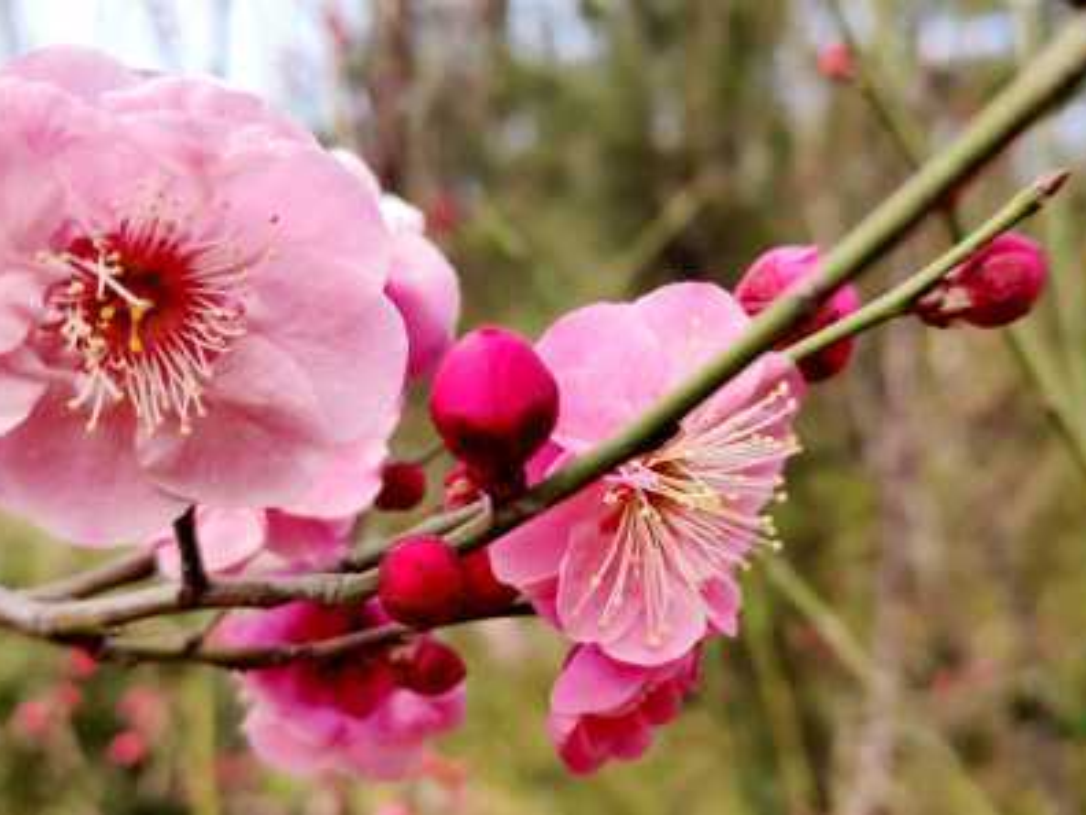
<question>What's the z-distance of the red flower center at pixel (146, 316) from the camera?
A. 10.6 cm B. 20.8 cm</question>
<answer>A</answer>
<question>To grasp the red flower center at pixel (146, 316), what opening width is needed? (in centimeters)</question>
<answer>1.0 cm</answer>
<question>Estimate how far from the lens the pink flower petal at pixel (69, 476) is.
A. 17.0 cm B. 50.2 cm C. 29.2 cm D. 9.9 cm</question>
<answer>D</answer>
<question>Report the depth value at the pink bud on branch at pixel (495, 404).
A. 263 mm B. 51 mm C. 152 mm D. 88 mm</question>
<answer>D</answer>
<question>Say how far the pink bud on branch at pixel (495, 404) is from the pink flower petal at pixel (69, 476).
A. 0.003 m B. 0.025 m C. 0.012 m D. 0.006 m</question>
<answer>B</answer>
